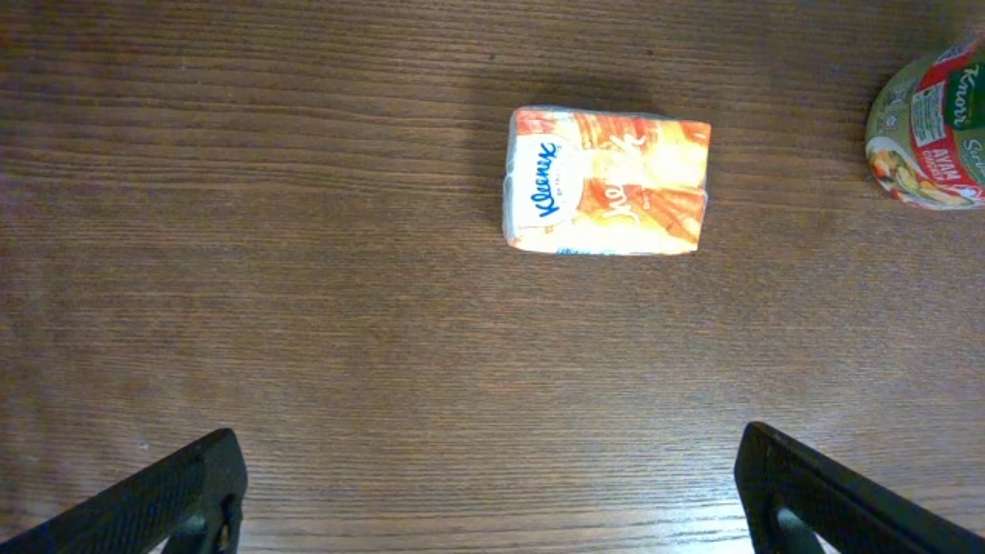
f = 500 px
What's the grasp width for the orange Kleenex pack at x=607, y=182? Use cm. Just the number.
5.2
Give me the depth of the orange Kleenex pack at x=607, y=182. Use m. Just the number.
0.188
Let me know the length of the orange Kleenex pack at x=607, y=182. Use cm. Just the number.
7.7
